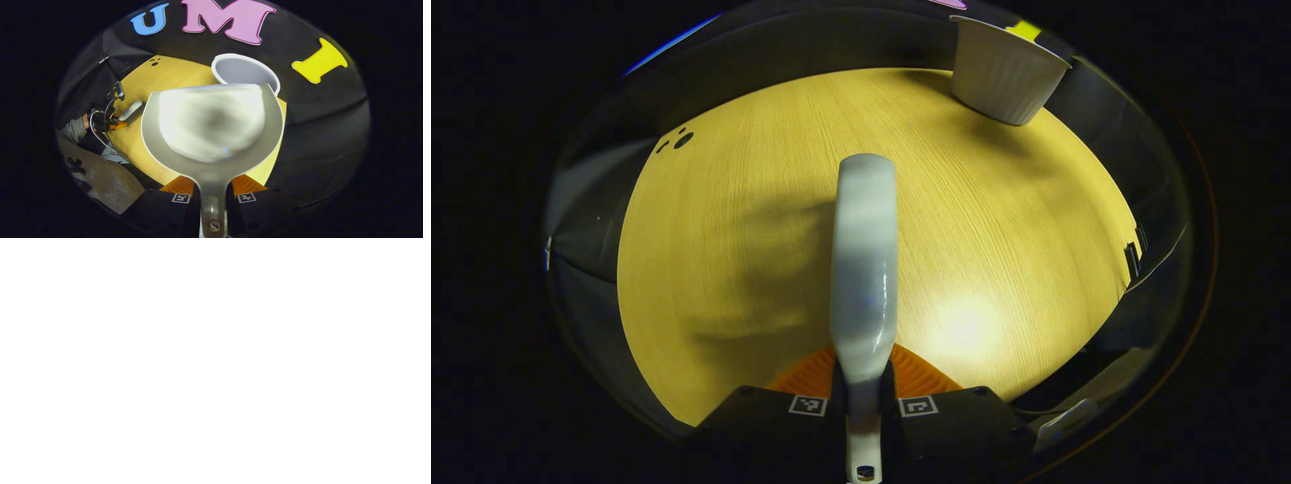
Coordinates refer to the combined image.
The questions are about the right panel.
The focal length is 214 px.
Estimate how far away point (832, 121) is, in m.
0.236
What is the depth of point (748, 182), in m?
0.213
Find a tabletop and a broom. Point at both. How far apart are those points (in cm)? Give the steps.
Tabletop: at (734, 269), depth ~ 18.6 cm
Broom: at (863, 262), depth ~ 10.9 cm
Offset across the image ~ 12.9 cm
Depth offset = 18.6 - 10.9 = 7.7 cm
Distance = sqrt(offset across the image**2 + depth offset**2) = sqrt(12.9**2 + 7.7**2) = 15.0 cm
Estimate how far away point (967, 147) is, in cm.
22.4
